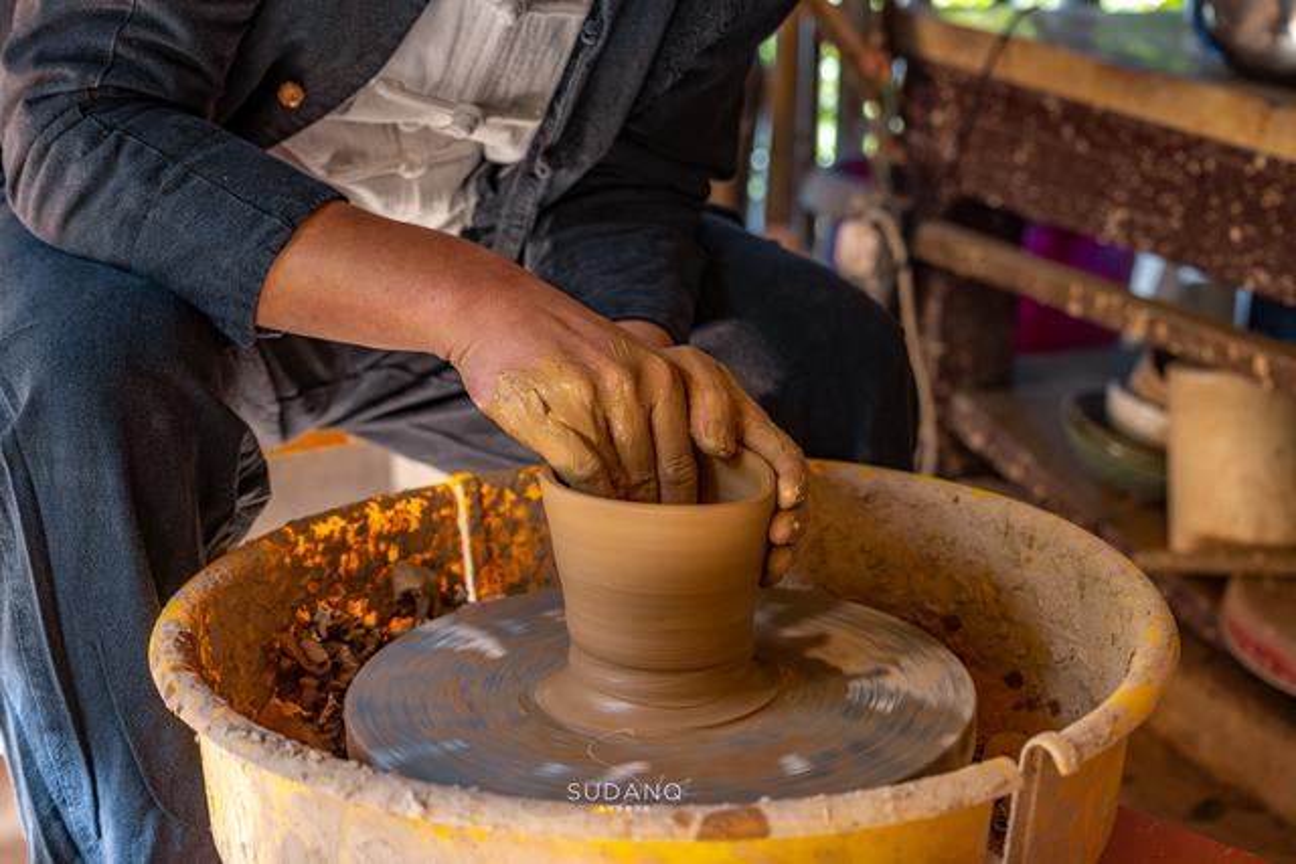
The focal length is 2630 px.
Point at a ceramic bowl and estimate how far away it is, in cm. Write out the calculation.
Pixel: (1112, 450)
Edge pixels: (1066, 405), (1161, 498)
Apparent span = √((1161 − 1066)² + (498 − 405)²) = 133 px
Real span ≈ 11.4 cm
Distance from the camera = focal length × real span ÷ apparent span = 2630 × 11.4 ÷ 133 = 225.4 cm
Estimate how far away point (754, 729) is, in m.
1.309
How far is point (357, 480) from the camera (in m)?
2.080
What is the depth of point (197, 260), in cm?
140.0
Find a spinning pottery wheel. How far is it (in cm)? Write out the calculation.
Pixel: (772, 749)
Edge pixels: (347, 713), (973, 701)
Apparent span = √((973 − 347)² + (713 − 701)²) = 626 px
Real span ≈ 31.4 cm
Distance from the camera = focal length × real span ÷ apparent span = 2630 × 31.4 ÷ 626 = 131.9 cm
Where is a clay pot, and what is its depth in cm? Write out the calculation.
Pixel: (661, 603)
Edge pixels: (620, 729), (709, 458)
Apparent span = √((709 − 620)² + (729 − 458)²) = 285 px
Real span ≈ 14.4 cm
Distance from the camera = focal length × real span ÷ apparent span = 2630 × 14.4 ÷ 285 = 132.9 cm
